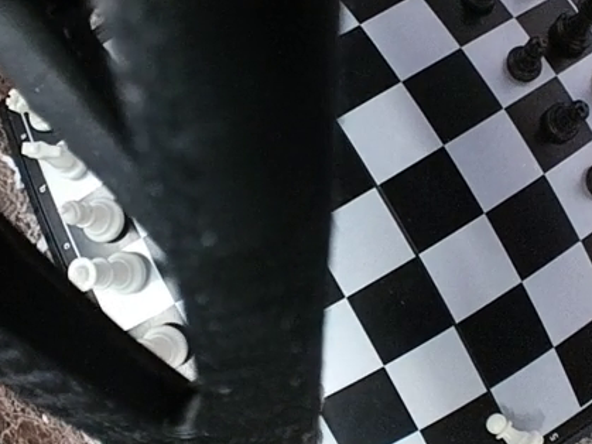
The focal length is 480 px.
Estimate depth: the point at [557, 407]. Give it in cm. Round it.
That's 17 cm.
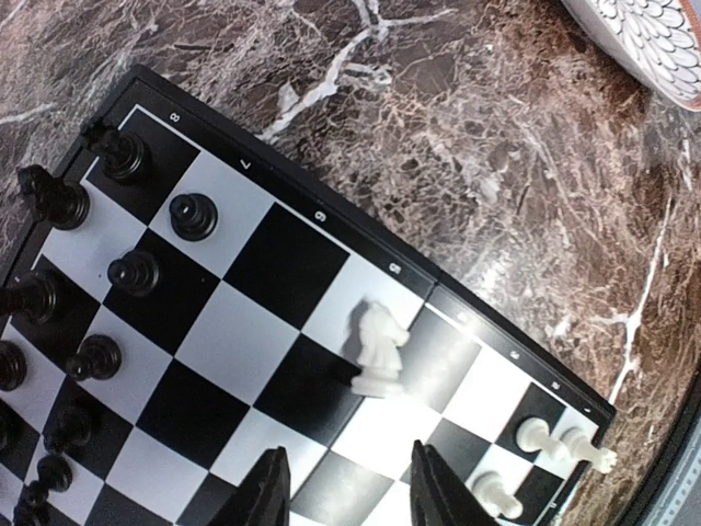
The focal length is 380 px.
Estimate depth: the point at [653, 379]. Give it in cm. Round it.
That's 18 cm.
